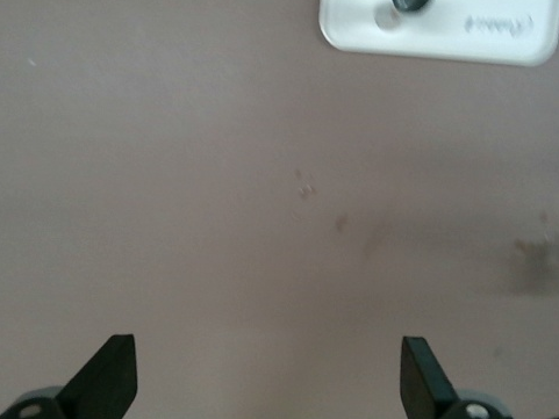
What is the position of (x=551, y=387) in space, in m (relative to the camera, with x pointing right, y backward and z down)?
(0.417, -0.679, 0.273)

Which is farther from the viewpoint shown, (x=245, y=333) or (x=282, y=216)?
(x=245, y=333)

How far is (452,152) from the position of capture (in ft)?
1.99

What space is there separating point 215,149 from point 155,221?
13.5cm

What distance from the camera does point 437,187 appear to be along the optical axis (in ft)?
2.03

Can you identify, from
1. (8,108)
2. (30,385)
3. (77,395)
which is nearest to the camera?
(77,395)

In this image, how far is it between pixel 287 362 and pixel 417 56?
0.48 metres

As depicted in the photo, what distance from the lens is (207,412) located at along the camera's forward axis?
0.71 metres

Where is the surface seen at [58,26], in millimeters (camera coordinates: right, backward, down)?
(-290, -591, -242)

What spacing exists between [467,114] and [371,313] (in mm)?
315

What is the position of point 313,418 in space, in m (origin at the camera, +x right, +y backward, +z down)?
(0.053, -0.707, 0.325)

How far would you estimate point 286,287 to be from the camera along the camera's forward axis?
2.166 ft

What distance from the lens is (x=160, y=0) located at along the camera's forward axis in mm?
579

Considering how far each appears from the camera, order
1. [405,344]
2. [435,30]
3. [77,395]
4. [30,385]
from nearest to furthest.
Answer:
[77,395]
[405,344]
[435,30]
[30,385]

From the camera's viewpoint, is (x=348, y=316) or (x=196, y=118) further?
(x=348, y=316)

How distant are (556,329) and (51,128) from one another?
30.75 inches

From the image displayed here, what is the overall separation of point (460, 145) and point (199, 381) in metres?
0.52

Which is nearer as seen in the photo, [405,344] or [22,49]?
[405,344]

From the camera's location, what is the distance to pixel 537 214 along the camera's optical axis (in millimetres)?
621

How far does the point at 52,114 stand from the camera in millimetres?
617

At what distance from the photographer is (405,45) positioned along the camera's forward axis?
57.7 cm

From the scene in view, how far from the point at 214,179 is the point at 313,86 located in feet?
0.61

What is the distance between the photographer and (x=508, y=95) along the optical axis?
1.926 ft
